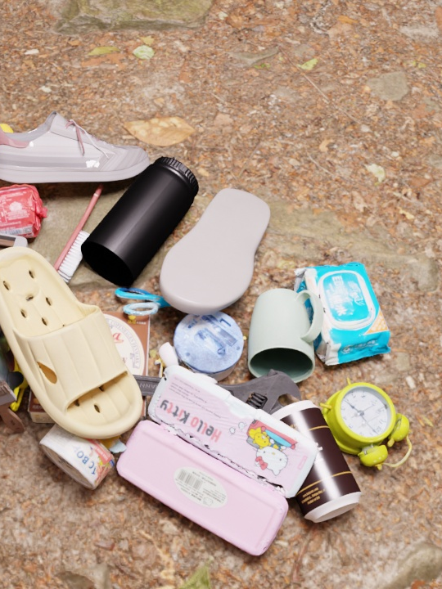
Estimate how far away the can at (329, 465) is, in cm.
88.6
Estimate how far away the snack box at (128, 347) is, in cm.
95.6
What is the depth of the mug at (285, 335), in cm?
95.3
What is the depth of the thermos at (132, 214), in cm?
104.6
